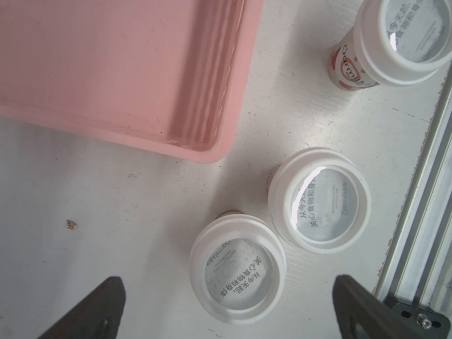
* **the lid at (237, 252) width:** 7.1 cm
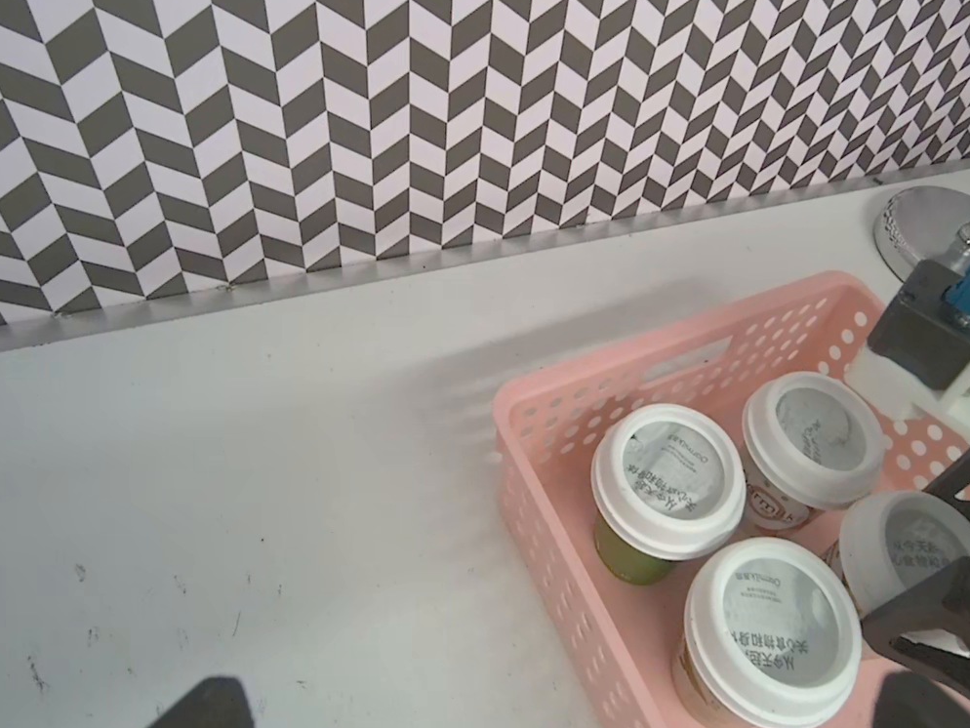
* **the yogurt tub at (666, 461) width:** 6.9 cm
